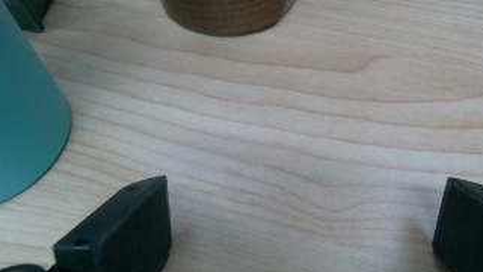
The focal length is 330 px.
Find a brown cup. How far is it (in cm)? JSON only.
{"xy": [210, 17], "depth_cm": 13.7}
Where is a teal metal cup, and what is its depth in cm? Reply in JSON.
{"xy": [11, 117], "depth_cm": 9.6}
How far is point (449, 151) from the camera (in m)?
0.117
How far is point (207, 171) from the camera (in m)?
0.114
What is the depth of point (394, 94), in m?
0.129
